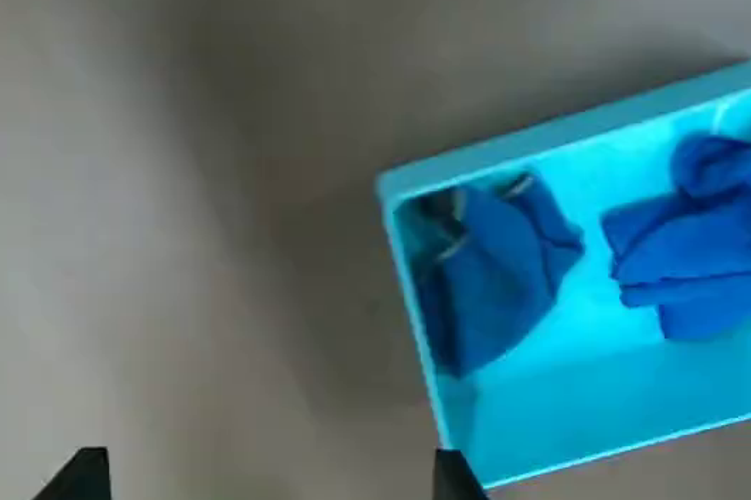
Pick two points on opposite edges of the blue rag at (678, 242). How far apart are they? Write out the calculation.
Real span: about 15.9 cm
Endpoints: (678, 149), (678, 339)
Apparent span = 339 - 149 = 190 px
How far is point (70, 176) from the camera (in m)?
0.40
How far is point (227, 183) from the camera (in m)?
0.41
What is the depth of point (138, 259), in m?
0.43
